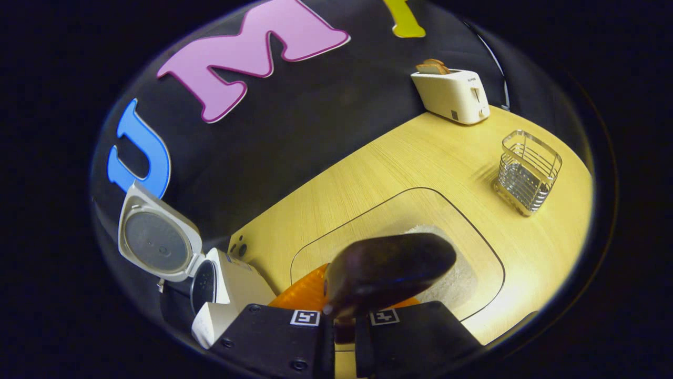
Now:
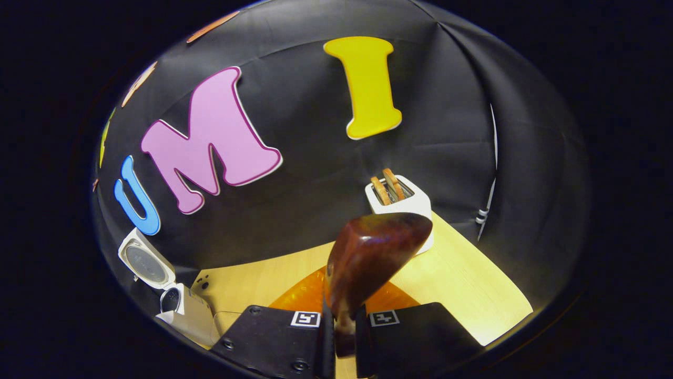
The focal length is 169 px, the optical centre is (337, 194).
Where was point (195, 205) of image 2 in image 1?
[231, 100]
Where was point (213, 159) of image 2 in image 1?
[270, 43]
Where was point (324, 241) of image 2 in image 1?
[378, 134]
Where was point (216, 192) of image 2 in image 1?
[268, 73]
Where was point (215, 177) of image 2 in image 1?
[270, 57]
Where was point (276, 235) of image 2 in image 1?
[335, 130]
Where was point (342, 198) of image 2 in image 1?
[397, 84]
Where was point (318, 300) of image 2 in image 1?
on the gripper
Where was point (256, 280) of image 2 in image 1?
[318, 200]
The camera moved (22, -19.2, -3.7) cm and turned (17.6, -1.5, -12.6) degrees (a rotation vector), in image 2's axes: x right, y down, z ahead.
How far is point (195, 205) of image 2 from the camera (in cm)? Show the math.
Same point in image 1: (231, 100)
Lens distortion: too large to triangulate
Depth ≈ 33.5 cm
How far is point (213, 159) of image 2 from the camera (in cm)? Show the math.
Same point in image 1: (270, 43)
Lens distortion: too large to triangulate
Depth ≈ 29.2 cm
